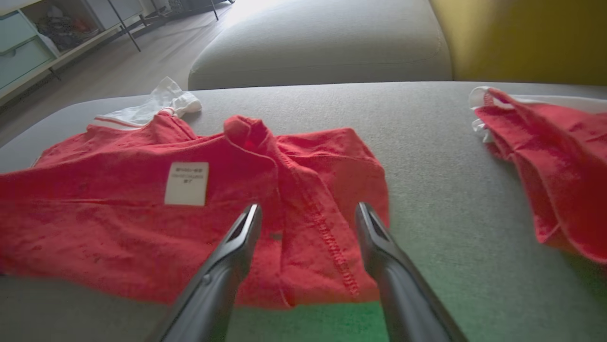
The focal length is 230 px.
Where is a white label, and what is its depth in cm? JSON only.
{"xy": [188, 174], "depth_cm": 16.4}
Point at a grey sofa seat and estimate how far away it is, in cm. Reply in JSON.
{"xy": [310, 42], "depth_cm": 45.3}
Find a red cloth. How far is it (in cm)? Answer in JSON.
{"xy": [548, 136], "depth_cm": 11.7}
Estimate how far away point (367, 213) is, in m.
0.098
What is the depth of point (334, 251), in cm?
13.1
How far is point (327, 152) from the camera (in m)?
0.167
